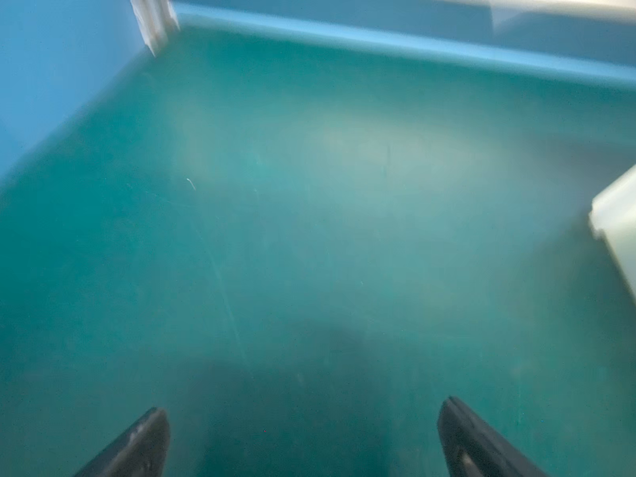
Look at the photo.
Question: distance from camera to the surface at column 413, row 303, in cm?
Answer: 15.8 centimetres.

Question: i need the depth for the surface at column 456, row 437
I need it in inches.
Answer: 3.2 inches.

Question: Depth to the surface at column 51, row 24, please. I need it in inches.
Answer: 9.5 inches.

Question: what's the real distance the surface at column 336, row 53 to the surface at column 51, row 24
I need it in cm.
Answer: 27.9 centimetres.

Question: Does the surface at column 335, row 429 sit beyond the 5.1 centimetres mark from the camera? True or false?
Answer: True.

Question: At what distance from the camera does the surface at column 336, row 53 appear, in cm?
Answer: 33.2 centimetres.

